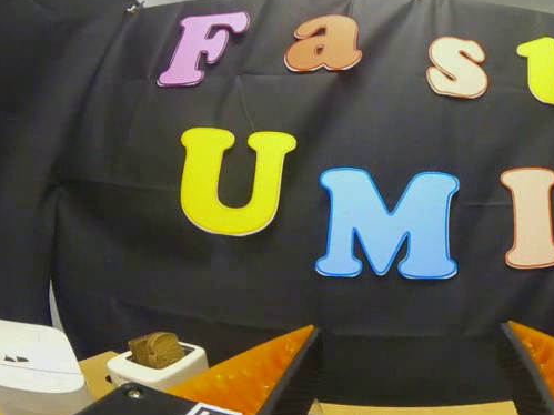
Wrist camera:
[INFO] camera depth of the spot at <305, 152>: 92.8 cm
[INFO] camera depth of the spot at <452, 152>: 82.1 cm
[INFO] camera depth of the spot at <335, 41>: 97.5 cm
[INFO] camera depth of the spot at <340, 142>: 90.7 cm
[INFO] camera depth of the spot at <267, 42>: 103.3 cm
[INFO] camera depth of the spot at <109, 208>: 103.9 cm
